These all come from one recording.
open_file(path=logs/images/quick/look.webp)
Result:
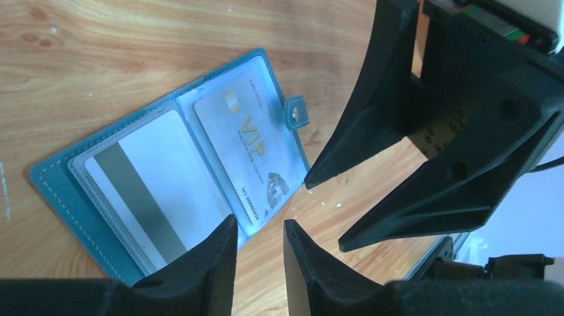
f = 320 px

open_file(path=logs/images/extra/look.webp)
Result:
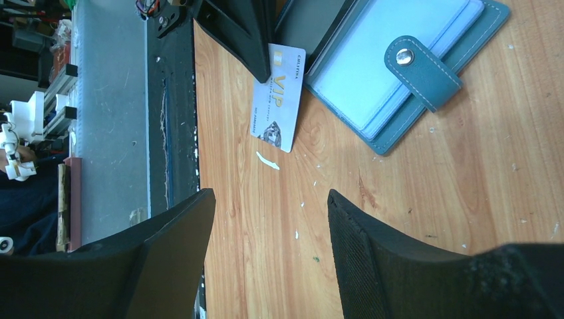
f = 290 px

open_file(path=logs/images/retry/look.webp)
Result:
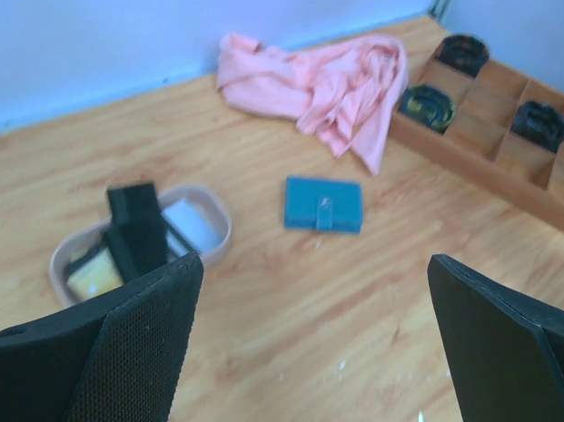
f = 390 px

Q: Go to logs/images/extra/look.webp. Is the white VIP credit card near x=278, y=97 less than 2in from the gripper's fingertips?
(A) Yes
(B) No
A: B
